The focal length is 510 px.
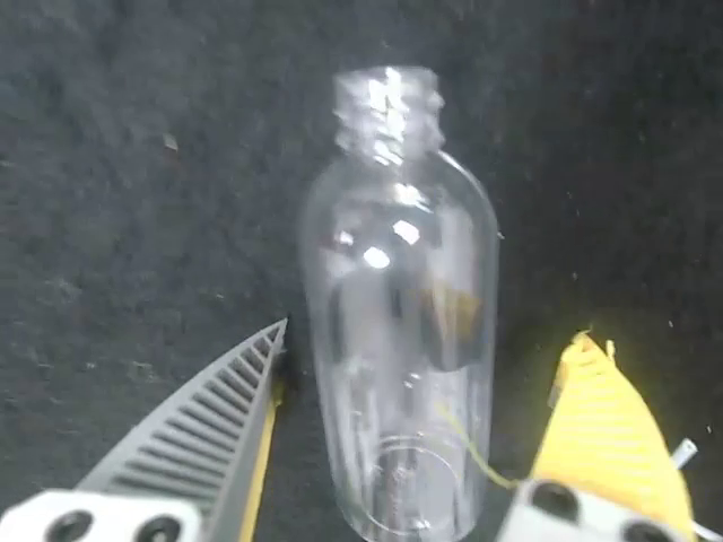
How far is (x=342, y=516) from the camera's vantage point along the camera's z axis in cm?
17.8

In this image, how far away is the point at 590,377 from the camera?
0.112 metres

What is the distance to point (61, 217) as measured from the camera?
128 mm

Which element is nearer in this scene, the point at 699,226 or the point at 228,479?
the point at 228,479

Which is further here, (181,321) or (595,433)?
(181,321)

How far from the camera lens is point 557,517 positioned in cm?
7.4

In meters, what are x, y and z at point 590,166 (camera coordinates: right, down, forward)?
(0.058, -0.024, 0.124)

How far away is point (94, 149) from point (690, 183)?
144 mm

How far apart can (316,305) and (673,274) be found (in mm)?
96

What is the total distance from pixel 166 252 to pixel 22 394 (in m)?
0.068

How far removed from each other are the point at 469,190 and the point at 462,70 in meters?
0.027

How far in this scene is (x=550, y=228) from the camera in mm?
132

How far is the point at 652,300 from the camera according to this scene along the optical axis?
0.466 feet

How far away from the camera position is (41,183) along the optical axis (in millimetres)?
124

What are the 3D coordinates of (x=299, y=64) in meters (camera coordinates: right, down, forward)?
(-0.011, -0.044, 0.113)

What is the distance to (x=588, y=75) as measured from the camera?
11.5cm

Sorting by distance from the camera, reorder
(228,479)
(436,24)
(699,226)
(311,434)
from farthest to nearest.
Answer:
(311,434), (699,226), (436,24), (228,479)

